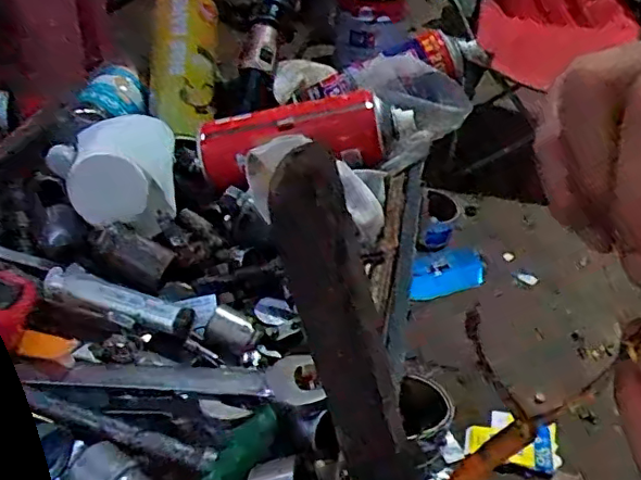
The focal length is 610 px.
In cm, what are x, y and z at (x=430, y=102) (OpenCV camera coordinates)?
(10.0, -12.5, 55.6)

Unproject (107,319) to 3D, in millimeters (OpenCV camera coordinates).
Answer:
(-145, 54, 415)

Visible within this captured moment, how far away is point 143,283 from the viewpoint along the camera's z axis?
0.46m

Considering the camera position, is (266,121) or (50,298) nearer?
(50,298)

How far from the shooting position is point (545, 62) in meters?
0.99

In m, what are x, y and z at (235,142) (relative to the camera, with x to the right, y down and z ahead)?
(-0.074, -0.084, 0.529)

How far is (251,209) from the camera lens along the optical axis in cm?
48.2

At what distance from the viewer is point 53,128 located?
553 millimetres

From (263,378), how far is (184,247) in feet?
0.48

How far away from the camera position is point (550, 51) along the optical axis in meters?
0.99

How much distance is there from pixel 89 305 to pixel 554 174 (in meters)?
0.33

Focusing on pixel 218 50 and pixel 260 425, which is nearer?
pixel 260 425

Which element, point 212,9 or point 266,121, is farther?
point 212,9

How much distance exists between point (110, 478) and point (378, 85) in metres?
0.40

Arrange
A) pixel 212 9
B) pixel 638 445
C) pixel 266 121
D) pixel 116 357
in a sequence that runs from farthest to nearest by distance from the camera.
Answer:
pixel 212 9
pixel 266 121
pixel 116 357
pixel 638 445

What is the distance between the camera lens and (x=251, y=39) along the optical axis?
63.4 cm

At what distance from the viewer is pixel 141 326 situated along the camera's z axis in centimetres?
41.4

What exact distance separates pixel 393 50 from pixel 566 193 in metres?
0.41

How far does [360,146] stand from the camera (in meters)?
0.53

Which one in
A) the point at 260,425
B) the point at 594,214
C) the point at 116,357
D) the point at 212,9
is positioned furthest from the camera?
the point at 212,9

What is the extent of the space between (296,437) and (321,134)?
263 millimetres

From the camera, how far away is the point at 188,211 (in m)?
0.54

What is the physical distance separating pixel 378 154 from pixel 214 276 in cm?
18.4
